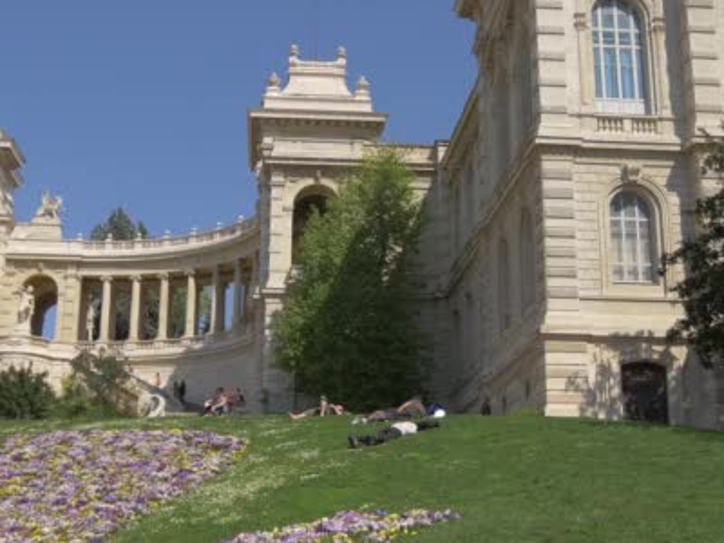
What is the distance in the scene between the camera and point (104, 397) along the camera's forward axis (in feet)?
199

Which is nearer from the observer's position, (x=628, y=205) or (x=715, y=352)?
(x=715, y=352)

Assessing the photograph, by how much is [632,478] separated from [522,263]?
2200cm

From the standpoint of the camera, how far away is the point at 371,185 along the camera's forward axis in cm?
5956

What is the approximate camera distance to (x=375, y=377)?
54.7 m

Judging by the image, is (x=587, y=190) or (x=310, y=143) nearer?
(x=587, y=190)

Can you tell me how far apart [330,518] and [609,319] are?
20359 millimetres

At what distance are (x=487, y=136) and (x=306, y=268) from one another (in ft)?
37.6

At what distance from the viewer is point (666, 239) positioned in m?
41.0

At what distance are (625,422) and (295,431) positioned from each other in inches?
348

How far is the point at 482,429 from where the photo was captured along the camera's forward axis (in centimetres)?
3135

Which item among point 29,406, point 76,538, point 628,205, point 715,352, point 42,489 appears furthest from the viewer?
point 29,406

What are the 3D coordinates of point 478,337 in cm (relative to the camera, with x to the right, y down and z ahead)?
(496, 281, 5364)

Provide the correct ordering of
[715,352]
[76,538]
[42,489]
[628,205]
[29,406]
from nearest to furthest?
[76,538], [42,489], [715,352], [628,205], [29,406]

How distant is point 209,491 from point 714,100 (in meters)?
23.5

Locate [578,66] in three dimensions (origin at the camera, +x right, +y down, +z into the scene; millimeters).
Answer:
(7317, -6951, 42805)

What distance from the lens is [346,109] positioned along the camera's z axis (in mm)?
69096

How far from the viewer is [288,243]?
6509 cm

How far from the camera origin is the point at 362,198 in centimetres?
5924

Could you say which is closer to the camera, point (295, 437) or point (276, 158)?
point (295, 437)

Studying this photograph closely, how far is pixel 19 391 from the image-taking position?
59.8 m

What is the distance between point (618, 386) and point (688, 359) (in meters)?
2.38

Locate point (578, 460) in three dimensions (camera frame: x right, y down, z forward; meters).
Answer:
(4.37, 3.82, 25.52)
